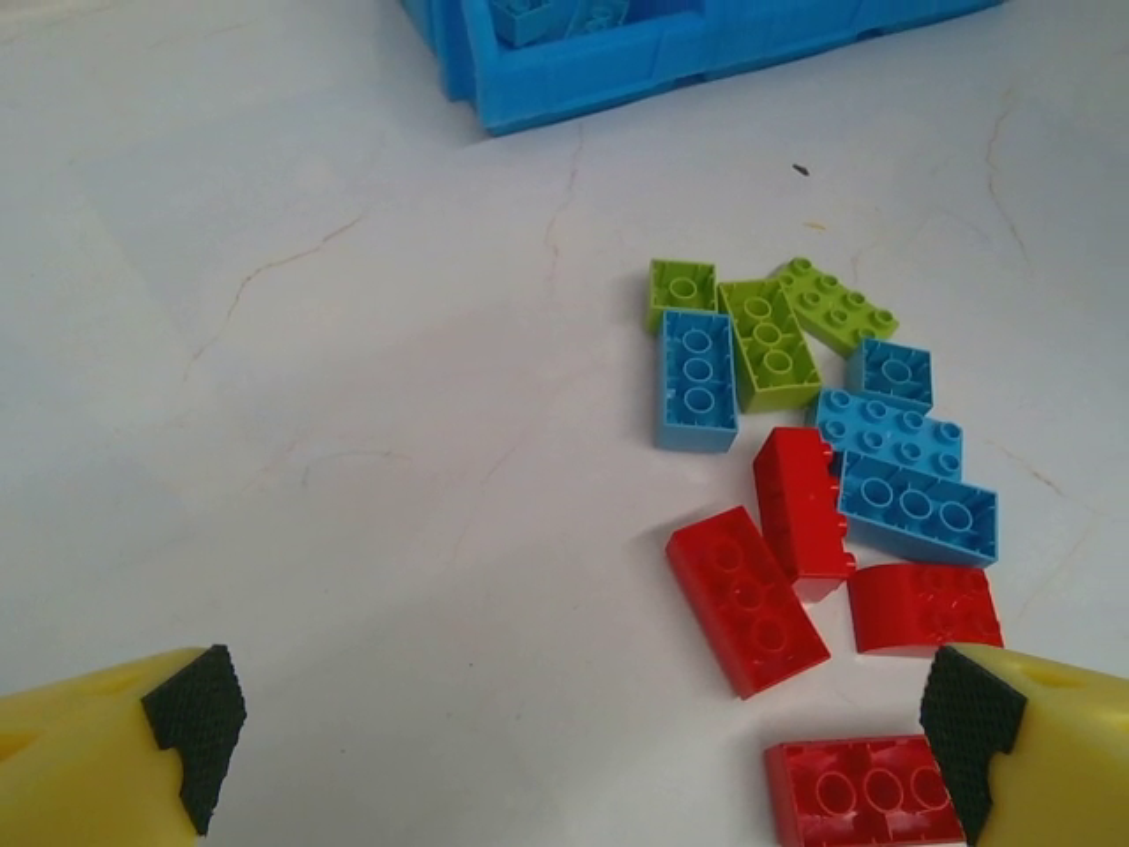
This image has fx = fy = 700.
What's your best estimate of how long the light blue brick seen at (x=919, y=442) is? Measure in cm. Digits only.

6.6

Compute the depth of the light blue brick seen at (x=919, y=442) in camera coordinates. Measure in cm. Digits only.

29.6

